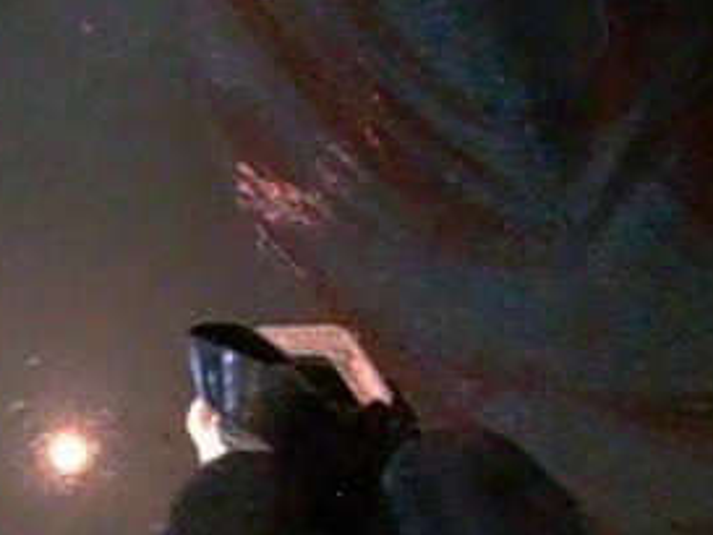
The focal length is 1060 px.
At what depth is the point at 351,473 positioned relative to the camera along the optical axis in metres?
0.100

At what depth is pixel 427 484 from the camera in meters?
0.083

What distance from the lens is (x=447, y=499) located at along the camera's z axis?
0.259 feet

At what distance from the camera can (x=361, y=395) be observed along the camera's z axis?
0.111 m

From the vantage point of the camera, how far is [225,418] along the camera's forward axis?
0.103m

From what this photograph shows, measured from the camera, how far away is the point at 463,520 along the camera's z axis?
0.247 ft
